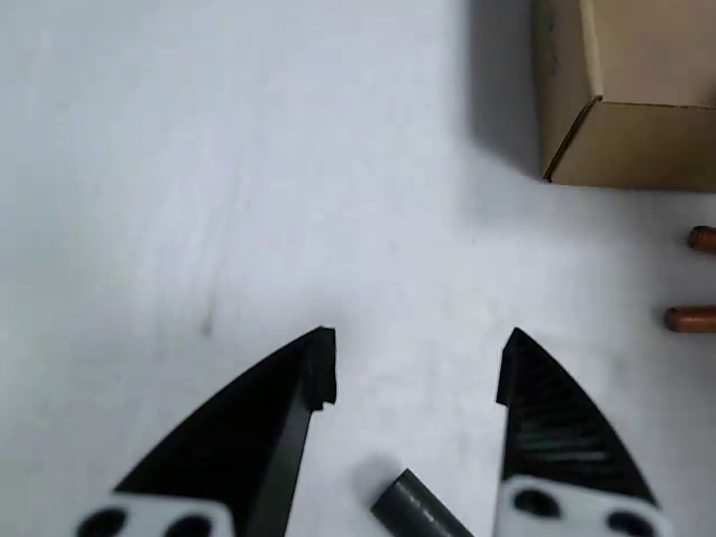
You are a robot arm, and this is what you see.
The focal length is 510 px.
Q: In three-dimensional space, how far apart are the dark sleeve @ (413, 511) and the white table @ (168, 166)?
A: 169 mm
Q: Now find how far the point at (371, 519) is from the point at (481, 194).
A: 130 mm
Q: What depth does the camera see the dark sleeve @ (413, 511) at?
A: 156 mm
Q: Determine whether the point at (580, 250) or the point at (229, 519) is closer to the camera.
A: the point at (229, 519)
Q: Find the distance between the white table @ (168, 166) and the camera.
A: 225 mm
